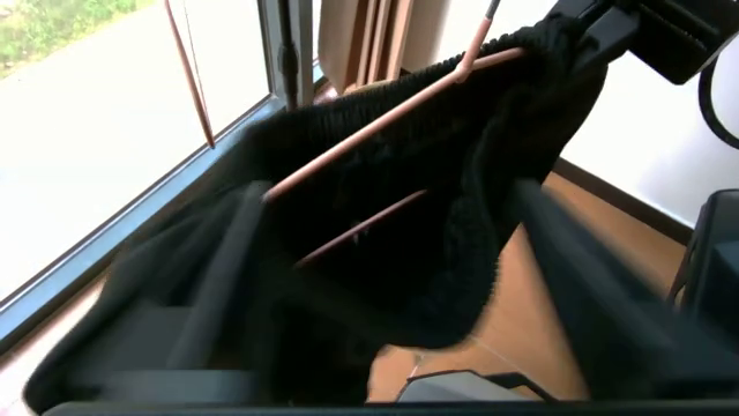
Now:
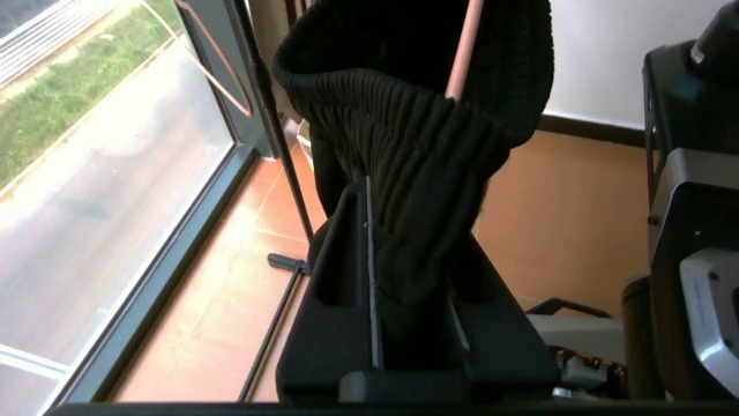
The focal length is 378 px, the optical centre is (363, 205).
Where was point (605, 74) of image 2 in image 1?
[674, 155]
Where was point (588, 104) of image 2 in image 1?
[642, 178]
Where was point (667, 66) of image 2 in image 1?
[727, 216]
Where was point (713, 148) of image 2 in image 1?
[730, 342]
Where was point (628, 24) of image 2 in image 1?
[723, 114]
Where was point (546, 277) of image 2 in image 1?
[523, 337]
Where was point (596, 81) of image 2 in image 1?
[661, 159]
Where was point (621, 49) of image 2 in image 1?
[704, 136]
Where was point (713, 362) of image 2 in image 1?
out of view
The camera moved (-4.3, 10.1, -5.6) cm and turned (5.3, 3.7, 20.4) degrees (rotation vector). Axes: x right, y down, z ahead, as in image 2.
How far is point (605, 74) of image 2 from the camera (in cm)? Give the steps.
Match in image 1: (674, 155)
Lens distortion: small
Without the rotation = (674, 155) rotated by (-5.3, -3.7, -20.4) degrees = (602, 97)
Parallax in y = 97 - 74 = 23 px
Pixels from centre = 97 - 205 = -108 px
Depth = (focal length × move down - pixels from centre × move ahead) / parallax = (378 × 10.1 - (-108) × (-5.6)) / 23 = (3817.8 - 604.8) / 23 = 3213 / 23 = 139.7 cm
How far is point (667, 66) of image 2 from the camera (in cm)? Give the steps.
Match in image 1: (727, 216)
Lens distortion: too large to triangulate
Depth by eye ≈ 50.8 cm
